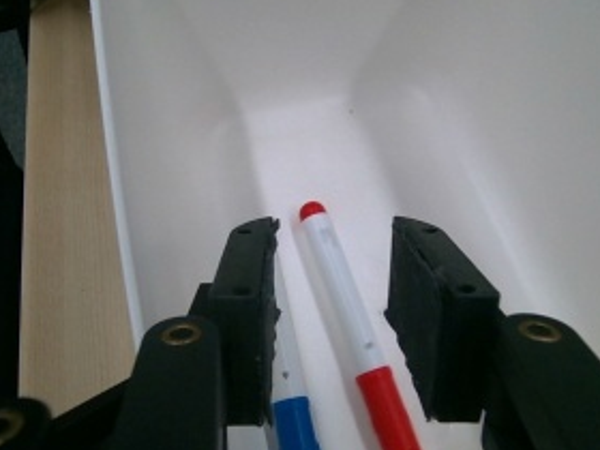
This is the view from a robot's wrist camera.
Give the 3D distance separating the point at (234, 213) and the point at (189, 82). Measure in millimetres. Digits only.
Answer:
72
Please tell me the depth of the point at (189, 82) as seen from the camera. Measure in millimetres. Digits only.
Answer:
239
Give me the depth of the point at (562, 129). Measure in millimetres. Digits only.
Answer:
211
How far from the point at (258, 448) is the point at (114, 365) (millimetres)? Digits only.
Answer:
79
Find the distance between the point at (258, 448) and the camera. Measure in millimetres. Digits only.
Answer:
204
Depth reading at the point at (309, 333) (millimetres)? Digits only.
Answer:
231
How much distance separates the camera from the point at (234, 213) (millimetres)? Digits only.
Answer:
253
